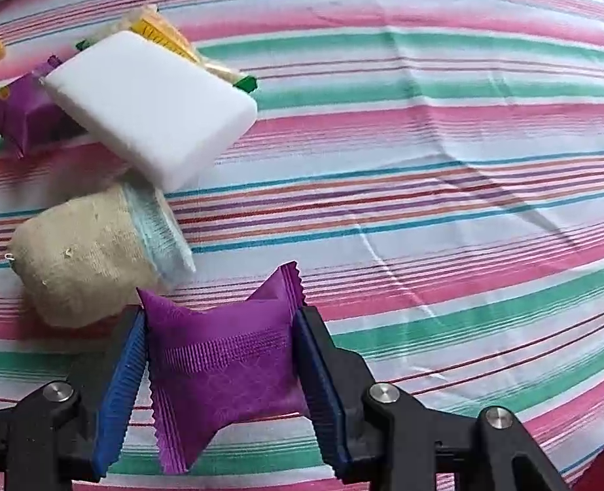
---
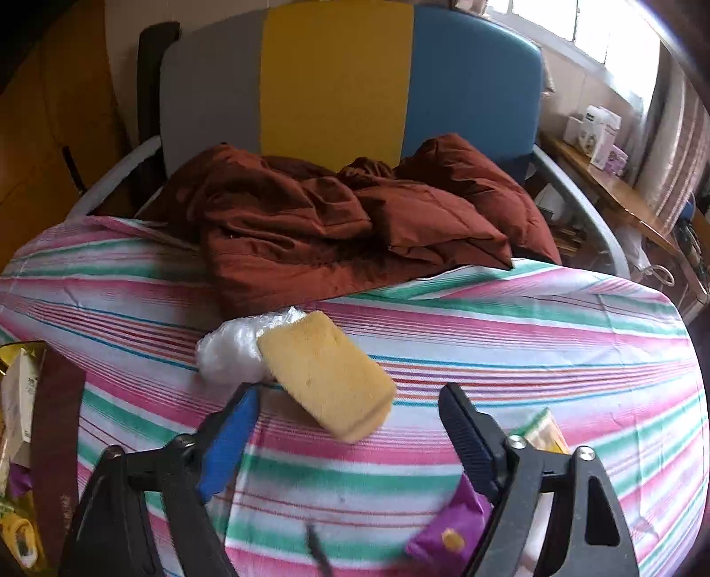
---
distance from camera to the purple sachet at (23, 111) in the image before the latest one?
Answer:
17.0 centimetres.
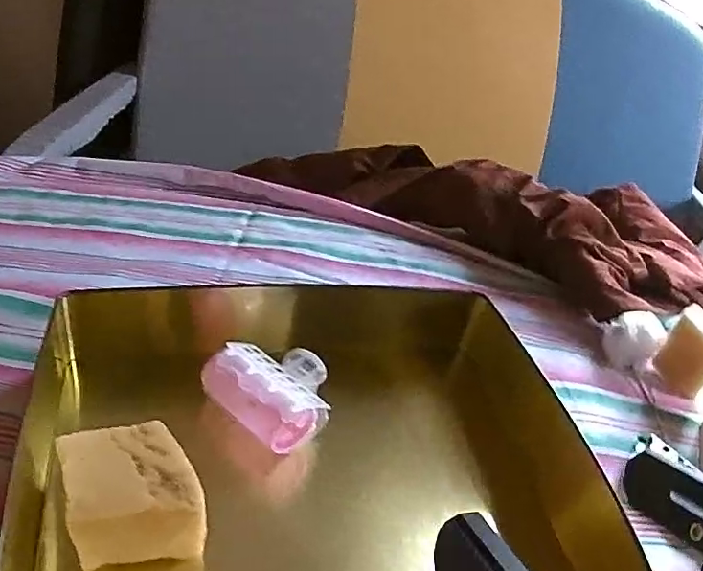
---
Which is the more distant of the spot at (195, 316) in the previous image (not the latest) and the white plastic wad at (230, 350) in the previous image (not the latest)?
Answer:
The spot at (195, 316) in the previous image (not the latest).
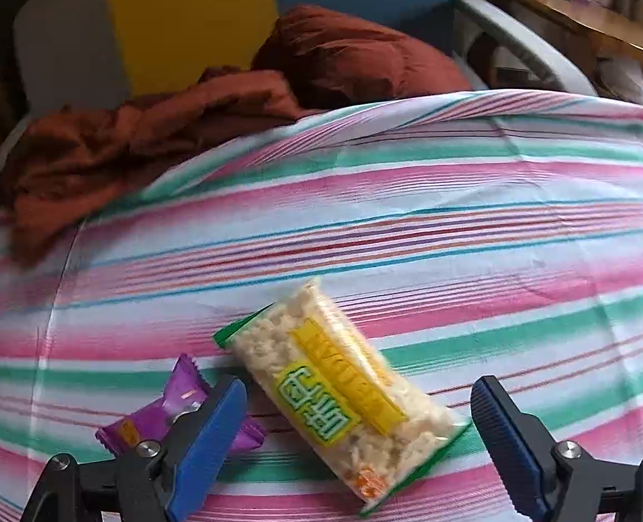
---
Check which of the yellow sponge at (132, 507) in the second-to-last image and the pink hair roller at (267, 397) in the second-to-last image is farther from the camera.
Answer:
The pink hair roller.
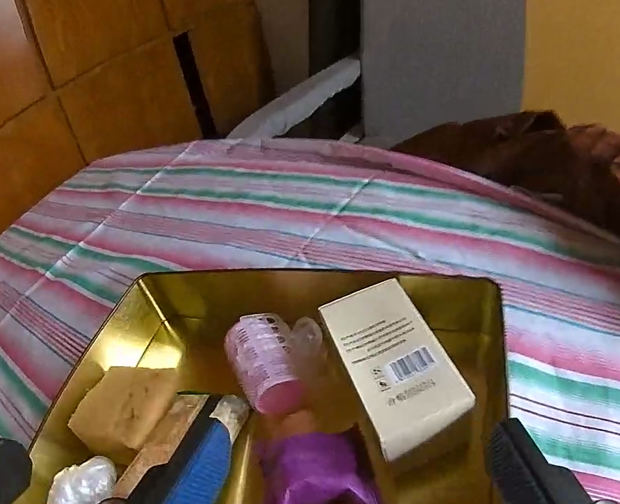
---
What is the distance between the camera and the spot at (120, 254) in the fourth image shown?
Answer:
21.3 centimetres.
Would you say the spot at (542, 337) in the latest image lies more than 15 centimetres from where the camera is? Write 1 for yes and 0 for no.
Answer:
1
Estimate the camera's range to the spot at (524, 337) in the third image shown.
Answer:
46.2 centimetres.
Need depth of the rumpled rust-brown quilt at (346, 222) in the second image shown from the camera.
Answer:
19.9 centimetres.
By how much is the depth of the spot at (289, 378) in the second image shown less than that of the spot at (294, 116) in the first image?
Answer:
11.0 centimetres.
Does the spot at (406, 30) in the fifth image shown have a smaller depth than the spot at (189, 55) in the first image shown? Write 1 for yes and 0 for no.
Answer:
0
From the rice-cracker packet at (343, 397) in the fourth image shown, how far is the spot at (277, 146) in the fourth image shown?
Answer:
17.9 centimetres.
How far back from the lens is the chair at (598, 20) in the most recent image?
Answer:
59.3 centimetres.
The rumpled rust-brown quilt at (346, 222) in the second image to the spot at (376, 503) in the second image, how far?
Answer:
19.2 centimetres.
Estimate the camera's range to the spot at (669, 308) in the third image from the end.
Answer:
54.0 centimetres.
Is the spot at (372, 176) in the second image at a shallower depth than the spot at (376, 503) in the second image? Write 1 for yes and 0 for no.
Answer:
0
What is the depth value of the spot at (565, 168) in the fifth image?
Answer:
33.9 centimetres.
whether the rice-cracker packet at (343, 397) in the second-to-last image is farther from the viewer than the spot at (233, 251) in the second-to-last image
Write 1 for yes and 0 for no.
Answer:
0
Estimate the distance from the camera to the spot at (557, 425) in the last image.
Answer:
20.7 centimetres.
